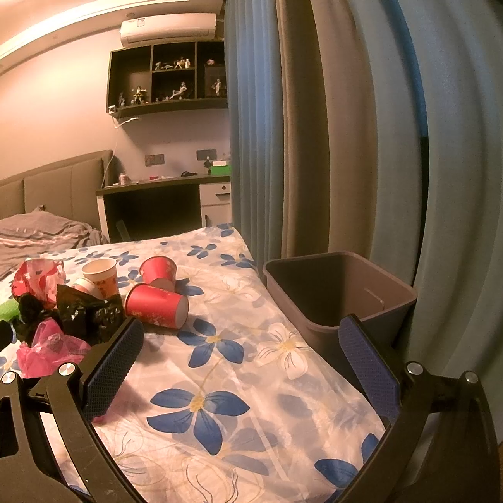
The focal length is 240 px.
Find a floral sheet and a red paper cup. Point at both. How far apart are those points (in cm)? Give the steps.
Floral sheet: at (226, 409), depth: about 21.5 cm
Red paper cup: at (155, 306), depth: about 32.7 cm
Gap in the image plane: about 13.9 cm
Depth gap = 32.7 - 21.5 = 11.2 cm
Total distance = sqrt(gap in the image plane^2 + depth gap^2) = sqrt(13.9^2 + 11.2^2) = 17.9 cm
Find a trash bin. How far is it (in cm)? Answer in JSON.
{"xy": [321, 289], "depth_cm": 52.0}
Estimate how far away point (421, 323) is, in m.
0.292
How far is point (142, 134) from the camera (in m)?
1.777
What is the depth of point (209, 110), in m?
1.838
